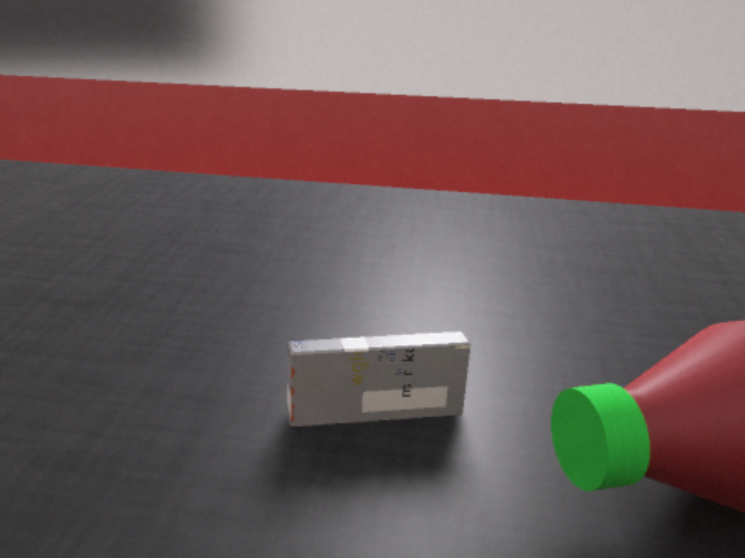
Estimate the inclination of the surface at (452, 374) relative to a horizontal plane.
90°
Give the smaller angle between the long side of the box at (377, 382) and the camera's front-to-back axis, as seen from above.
76°
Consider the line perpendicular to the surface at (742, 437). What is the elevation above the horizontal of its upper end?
21°
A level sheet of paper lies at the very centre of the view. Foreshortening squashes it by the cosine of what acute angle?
66°
